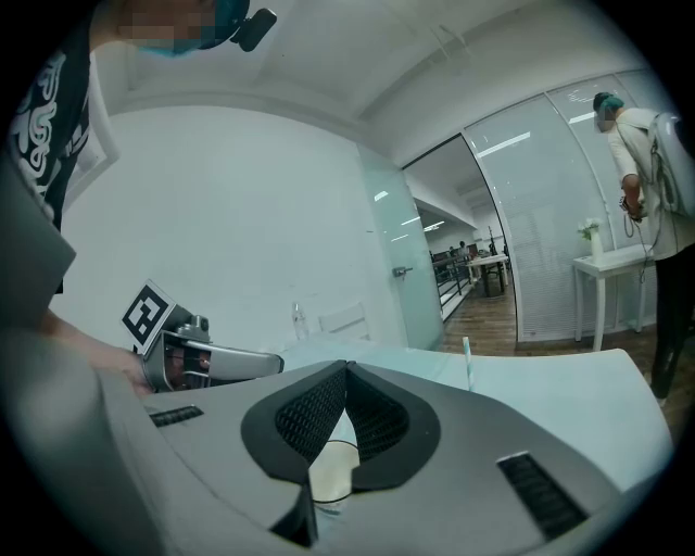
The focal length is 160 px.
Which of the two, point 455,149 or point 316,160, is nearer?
point 316,160

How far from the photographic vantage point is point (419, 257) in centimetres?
163.4

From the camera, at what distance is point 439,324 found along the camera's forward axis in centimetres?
168.9

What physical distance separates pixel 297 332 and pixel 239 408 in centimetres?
87.5

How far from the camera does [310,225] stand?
3.348 feet

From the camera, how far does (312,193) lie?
3.502 ft

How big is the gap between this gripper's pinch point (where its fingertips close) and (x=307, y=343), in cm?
74.2

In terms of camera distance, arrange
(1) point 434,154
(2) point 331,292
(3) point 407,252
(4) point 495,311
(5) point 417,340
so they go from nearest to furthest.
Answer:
1. (2) point 331,292
2. (5) point 417,340
3. (3) point 407,252
4. (1) point 434,154
5. (4) point 495,311

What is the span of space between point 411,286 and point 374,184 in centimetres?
101.4

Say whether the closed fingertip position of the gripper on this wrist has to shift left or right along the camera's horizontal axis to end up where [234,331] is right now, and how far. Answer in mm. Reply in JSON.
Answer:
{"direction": "left", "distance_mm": 535}

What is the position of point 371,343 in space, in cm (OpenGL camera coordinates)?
(9.7, -26.5, -61.9)

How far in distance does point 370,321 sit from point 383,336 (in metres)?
0.186

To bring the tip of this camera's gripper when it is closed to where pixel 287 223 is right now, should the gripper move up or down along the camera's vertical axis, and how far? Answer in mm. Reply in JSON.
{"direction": "up", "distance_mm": 376}

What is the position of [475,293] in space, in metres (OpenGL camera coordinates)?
(2.843, -0.379, -3.115)

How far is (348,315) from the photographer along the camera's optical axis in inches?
42.07

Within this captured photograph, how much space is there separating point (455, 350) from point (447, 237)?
245.5 centimetres

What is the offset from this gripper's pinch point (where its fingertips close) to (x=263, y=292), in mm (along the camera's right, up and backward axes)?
(-427, -29, -686)

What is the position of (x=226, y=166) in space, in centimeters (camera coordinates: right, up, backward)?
(-71.6, 65.2, -73.3)

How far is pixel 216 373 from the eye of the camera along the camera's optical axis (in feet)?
0.409

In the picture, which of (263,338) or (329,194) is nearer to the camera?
(263,338)

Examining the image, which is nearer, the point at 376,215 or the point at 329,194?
the point at 329,194

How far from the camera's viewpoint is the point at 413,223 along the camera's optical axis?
1.712 meters

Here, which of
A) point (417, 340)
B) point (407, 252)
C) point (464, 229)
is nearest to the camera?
point (417, 340)

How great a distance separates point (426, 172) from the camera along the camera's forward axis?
202.1 centimetres

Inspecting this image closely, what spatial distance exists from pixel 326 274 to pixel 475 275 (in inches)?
187.62

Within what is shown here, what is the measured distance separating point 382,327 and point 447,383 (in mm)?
988

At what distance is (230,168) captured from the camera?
748 millimetres
